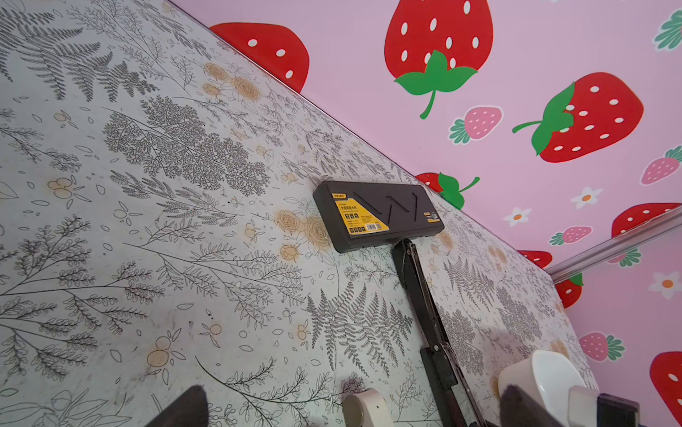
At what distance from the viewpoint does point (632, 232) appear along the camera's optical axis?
72.7 centimetres

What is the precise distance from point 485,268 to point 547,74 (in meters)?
0.343

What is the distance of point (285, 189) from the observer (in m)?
0.378

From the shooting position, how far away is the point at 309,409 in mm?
255

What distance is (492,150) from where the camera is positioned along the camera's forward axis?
1.994ft

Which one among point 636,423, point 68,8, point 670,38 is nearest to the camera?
point 636,423

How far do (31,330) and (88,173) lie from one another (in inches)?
4.73

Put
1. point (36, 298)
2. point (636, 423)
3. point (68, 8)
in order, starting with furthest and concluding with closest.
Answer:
point (68, 8), point (636, 423), point (36, 298)

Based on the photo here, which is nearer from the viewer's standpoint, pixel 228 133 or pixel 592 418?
pixel 592 418

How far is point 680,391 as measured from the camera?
0.559 meters

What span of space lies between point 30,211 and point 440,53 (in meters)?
0.528

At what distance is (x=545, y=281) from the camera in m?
0.761

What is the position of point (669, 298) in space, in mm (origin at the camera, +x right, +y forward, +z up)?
(746, 634, -180)

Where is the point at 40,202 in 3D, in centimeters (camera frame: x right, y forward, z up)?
(-21.6, 22.9, 0.7)

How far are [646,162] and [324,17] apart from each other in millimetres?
699

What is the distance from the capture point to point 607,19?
0.448 meters

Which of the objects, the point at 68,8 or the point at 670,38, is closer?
the point at 68,8

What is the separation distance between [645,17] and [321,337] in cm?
63.2

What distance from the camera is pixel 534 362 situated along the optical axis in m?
0.382

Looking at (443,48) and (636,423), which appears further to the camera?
(443,48)

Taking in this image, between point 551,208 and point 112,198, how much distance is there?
825 mm

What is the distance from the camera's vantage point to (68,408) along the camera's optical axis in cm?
17.9

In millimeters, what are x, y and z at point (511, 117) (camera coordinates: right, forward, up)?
(323, 560, 168)
